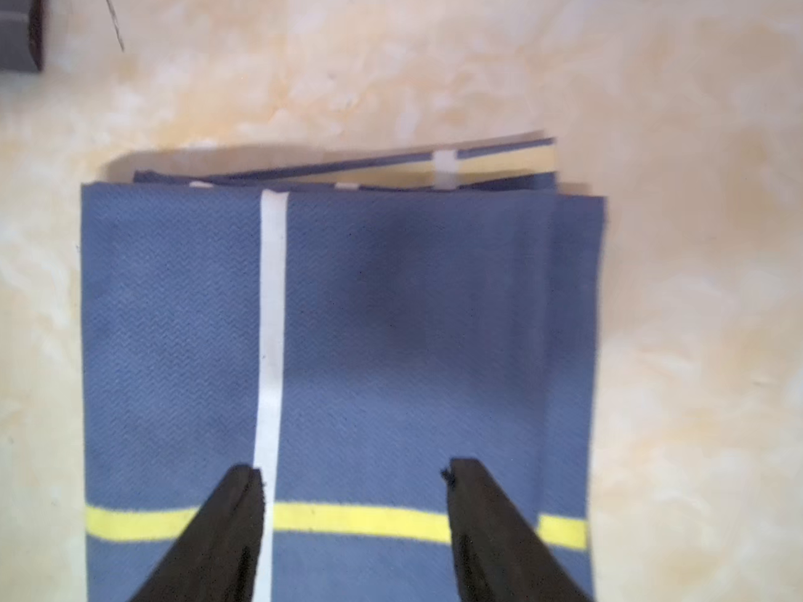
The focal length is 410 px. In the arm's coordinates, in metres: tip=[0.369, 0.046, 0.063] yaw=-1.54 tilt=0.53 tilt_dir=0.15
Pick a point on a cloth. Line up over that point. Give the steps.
Cloth: at (439, 289)
Where the gripper would land: (357, 434)
Offset right in the picture: about 0.026 m
Offset up in the picture: about 0.045 m
Picture right, in the arm's axes = (cos(yaw), sin(yaw)) = (cos(-1.54), sin(-1.54)) = (0.031, -1.000)
Picture up, in the arm's axes = (-sin(yaw), cos(yaw)) = (1.000, 0.031)
Move = offset right * picture right + offset up * picture up = 0.026 * (0.031, -1.000) + 0.045 * (1.000, 0.031) = (0.046, -0.025) m
Goal = tip + move = (0.369, 0.046) + (0.046, -0.025) = (0.415, 0.021) m
Length of the move = sqrt(0.046^2 + (-0.025)^2) = 0.052 m
Lined up before the move (within 0.02 m)? 0.052 >= 0.02, so no
